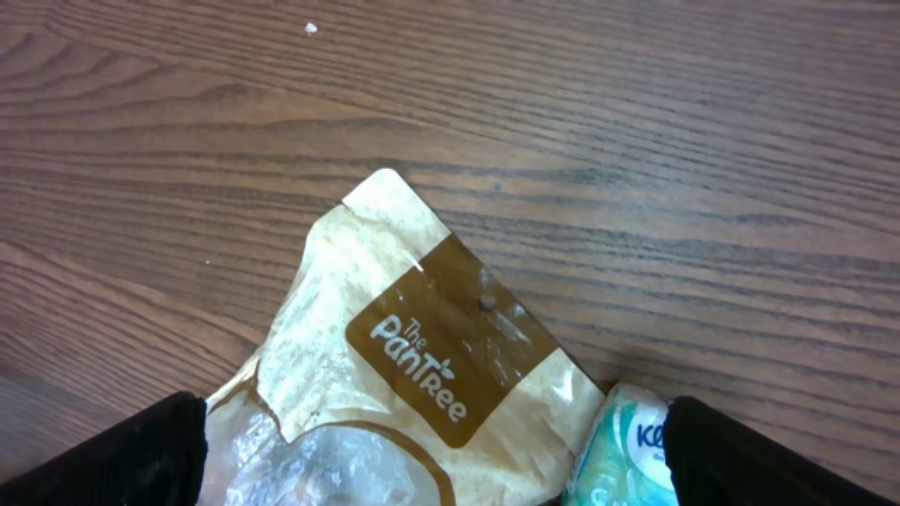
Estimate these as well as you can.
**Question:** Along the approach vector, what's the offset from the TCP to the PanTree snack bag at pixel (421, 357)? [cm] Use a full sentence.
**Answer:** Ignoring sideways offset, the PanTree snack bag at pixel (421, 357) is ahead of the fingertips along the gripper's axis by 8.2cm.

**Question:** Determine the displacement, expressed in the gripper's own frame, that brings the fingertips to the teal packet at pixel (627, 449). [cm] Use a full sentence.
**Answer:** The hand-frame displacement from the fingertips to the teal packet at pixel (627, 449) is 6.9cm right, 6.8cm down and 5.4cm forward.

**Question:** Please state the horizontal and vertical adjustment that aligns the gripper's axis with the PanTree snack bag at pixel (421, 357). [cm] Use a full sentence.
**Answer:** In the gripper's own frame, pointing the fingers straight at the PanTree snack bag at pixel (421, 357) calls for a shift of 1.1cm left and 4.8cm down.

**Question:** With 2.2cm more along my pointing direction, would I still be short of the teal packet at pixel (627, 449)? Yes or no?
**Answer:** Yes.

